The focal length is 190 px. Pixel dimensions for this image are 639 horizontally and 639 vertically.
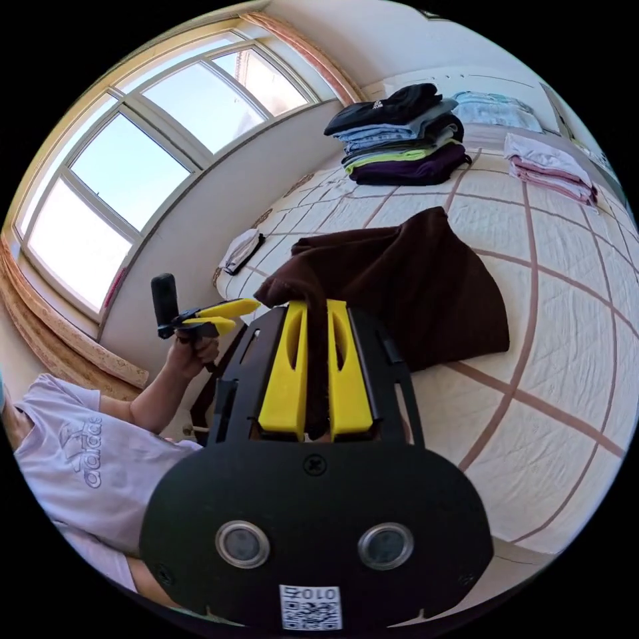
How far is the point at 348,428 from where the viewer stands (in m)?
0.06

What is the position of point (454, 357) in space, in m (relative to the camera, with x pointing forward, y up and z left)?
(0.180, -0.035, -0.153)

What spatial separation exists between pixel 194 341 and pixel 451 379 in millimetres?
399

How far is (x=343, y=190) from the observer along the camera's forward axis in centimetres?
59.2

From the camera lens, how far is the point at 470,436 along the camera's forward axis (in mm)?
139

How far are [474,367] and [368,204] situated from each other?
49.2 centimetres

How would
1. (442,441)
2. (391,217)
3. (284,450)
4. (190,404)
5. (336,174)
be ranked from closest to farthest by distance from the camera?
(284,450), (442,441), (391,217), (336,174), (190,404)

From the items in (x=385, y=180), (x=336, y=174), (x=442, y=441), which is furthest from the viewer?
(x=336, y=174)

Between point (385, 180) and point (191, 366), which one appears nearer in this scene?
point (191, 366)

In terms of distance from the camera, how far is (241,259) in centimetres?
70.3

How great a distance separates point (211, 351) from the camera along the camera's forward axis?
319 millimetres

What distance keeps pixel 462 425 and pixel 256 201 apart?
1.42 m

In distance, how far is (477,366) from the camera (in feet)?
0.54

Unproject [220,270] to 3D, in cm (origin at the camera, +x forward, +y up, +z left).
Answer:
(96.0, 32.3, 57.8)

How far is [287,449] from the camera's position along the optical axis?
0.05 meters

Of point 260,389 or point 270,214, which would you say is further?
point 270,214

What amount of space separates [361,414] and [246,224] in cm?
132.7

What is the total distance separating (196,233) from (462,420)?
53.99 inches

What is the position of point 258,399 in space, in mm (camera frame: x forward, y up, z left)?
(67, -28, 24)

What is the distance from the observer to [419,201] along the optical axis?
13.77 inches

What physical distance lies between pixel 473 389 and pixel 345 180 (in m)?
0.84

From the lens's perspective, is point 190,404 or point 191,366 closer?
point 191,366

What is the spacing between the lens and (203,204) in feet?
2.86
